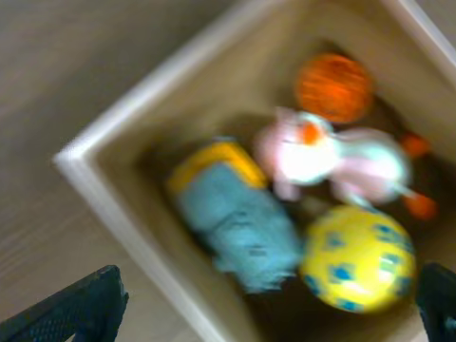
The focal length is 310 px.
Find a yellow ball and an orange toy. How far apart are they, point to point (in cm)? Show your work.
Yellow ball: pixel (358, 266), depth ≈ 17.2 cm
Orange toy: pixel (334, 86), depth ≈ 22.3 cm
Offset across the image ≈ 11.5 cm
Depth offset = 22.3 - 17.2 = 5.1 cm
Distance = sqrt(offset across the image^2 + depth offset^2) = sqrt(11.5^2 + 5.1^2) = 12.6 cm
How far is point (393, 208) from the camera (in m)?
0.248
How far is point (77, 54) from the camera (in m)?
0.258
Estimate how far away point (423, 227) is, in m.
0.242
